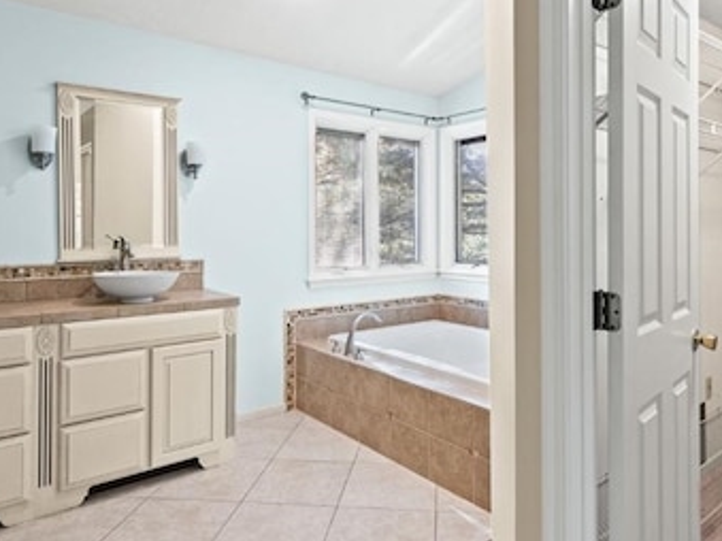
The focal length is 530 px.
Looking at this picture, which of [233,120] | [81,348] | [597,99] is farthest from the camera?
[233,120]

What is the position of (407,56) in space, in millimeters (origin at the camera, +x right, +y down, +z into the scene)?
(328, -1460, 3462)

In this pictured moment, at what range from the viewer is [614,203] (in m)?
1.14

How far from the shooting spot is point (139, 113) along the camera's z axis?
10.1 feet

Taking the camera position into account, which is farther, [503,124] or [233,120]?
[233,120]

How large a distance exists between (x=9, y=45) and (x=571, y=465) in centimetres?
311

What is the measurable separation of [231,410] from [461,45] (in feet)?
8.65

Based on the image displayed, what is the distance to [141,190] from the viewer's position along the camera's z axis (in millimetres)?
3113

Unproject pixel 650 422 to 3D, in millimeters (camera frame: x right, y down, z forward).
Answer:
(741, 381, 1333)

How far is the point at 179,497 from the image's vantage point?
265 centimetres

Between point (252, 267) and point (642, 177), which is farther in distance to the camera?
point (252, 267)

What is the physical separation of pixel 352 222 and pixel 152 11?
1897 millimetres

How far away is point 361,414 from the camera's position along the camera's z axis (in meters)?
3.12

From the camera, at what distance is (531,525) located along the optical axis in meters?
1.29

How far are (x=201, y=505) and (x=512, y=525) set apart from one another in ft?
5.43

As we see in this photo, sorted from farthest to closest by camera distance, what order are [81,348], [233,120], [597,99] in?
[233,120] → [81,348] → [597,99]

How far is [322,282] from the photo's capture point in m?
3.79

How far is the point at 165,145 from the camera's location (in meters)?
3.15

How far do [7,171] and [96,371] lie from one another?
3.71 ft

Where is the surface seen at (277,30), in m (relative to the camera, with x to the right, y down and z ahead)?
(-0.48, -1.43, 3.08)

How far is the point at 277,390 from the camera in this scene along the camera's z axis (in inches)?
144

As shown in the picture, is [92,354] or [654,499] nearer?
[654,499]

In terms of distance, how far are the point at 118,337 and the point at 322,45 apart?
2.06 meters
